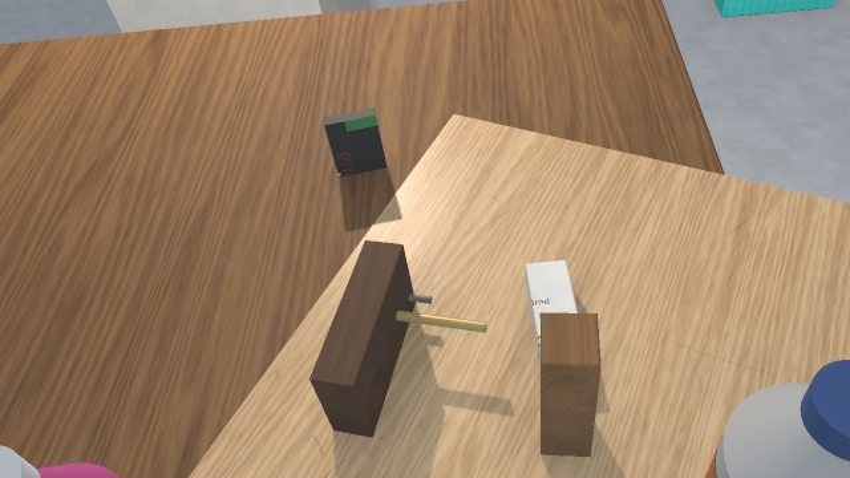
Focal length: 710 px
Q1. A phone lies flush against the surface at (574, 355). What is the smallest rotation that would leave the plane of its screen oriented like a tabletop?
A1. 0°

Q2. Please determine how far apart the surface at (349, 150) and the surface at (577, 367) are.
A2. 11.1 inches

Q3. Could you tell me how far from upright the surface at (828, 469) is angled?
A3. 34°

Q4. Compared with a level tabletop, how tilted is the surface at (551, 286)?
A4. 0°

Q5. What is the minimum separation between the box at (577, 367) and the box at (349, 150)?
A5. 9.2 inches

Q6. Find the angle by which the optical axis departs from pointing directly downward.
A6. 43°

